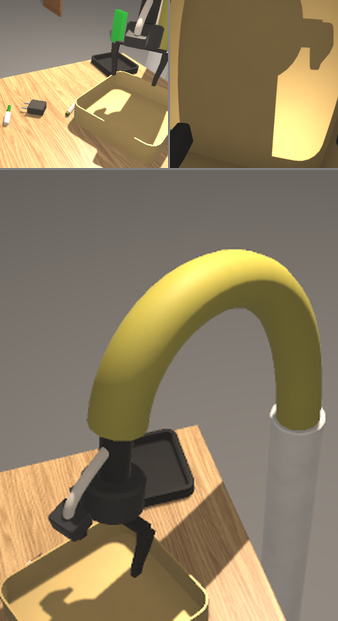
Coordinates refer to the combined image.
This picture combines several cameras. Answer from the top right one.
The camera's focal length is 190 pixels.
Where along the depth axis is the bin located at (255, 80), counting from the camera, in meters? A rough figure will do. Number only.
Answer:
0.19
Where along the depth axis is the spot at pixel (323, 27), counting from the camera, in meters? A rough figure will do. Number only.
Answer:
0.18
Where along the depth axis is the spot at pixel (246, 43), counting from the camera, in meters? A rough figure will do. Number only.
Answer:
0.19
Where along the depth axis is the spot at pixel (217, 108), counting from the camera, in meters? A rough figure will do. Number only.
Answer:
0.20
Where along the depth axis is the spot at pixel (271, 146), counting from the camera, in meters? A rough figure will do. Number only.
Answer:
0.20
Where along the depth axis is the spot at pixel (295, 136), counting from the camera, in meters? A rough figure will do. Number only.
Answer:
0.19
